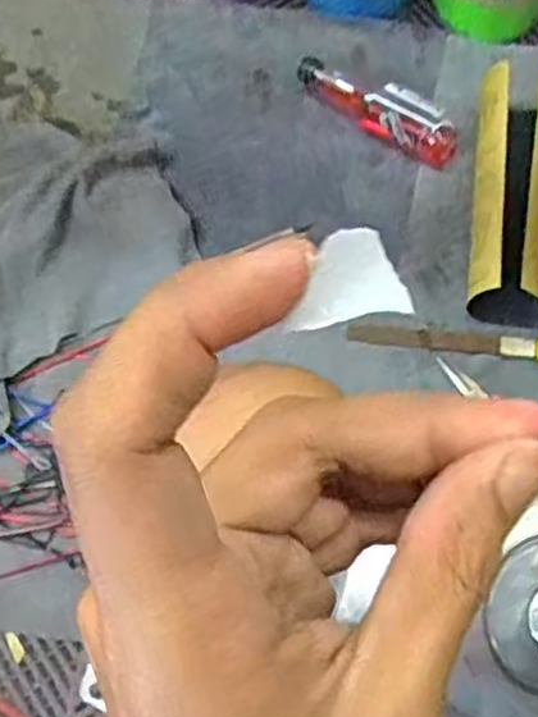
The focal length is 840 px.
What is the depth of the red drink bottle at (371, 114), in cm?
95.8
